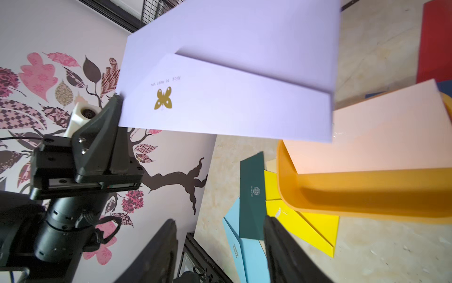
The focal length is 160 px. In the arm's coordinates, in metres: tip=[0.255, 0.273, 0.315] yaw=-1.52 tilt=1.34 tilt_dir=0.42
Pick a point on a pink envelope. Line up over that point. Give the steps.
Pink envelope: pixel (393, 132)
Going straight down, the gripper lands at: (396, 256)
Offset right in the picture ≈ 0.083 m
Offset up in the picture ≈ 0.126 m
Picture right, in the arm's axes = (cos(yaw), sin(yaw)) = (cos(-1.52), sin(-1.52)) = (0.051, -0.999)
Picture up, in the arm's axes = (-sin(yaw), cos(yaw)) = (0.999, 0.051)
Move = offset right × picture right + offset up × picture up = 0.083 × (0.051, -0.999) + 0.126 × (0.999, 0.051) = (0.130, -0.076) m
Target = tip + move = (0.255, 0.273) + (0.130, -0.076) = (0.385, 0.197) m
Length of the move = √(0.130² + (-0.076)²) = 0.151 m
Lined up before the move (within 0.02 m)? 0.151 ≥ 0.02, so no
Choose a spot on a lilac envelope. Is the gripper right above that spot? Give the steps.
Lilac envelope: pixel (236, 60)
Going straight down, the gripper lands at: (396, 256)
Offset right in the picture ≈ 0.053 m, after correcting for the viewing angle (in raw pixels, the point is left of the landing spot)
Offset up in the picture ≈ 0.071 m
Picture right, in the arm's axes = (cos(yaw), sin(yaw)) = (cos(-1.52), sin(-1.52)) = (0.051, -0.999)
Picture up, in the arm's axes = (-sin(yaw), cos(yaw)) = (0.999, 0.051)
Move = offset right × picture right + offset up × picture up = 0.053 × (0.051, -0.999) + 0.071 × (0.999, 0.051) = (0.074, -0.049) m
Target = tip + move = (0.255, 0.273) + (0.074, -0.049) = (0.329, 0.224) m
Length of the move = √(0.074² + (-0.049)²) = 0.089 m
Lined up (within 0.02 m)? 0.089 ≥ 0.02, so no
